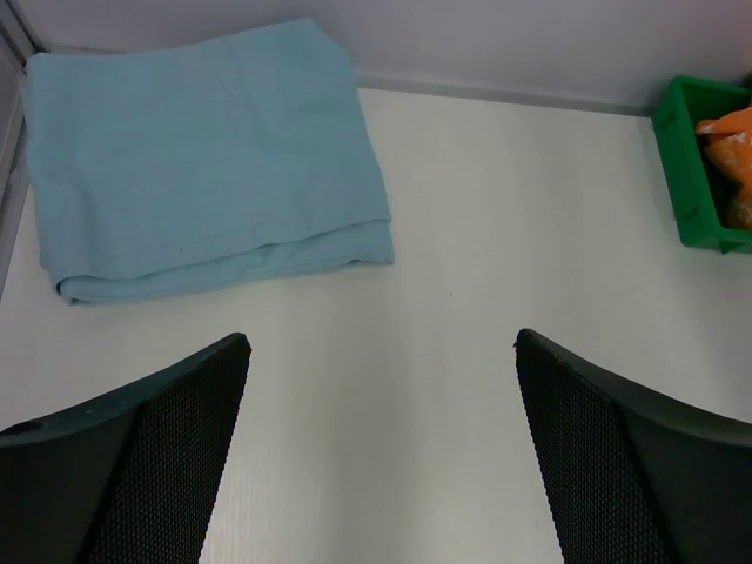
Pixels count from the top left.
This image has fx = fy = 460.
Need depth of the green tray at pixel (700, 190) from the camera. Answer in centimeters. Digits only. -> 55.8
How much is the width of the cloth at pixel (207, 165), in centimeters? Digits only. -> 33.6
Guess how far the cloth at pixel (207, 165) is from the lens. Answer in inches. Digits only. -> 18.6
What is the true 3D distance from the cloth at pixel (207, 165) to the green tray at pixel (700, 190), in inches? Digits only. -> 22.7
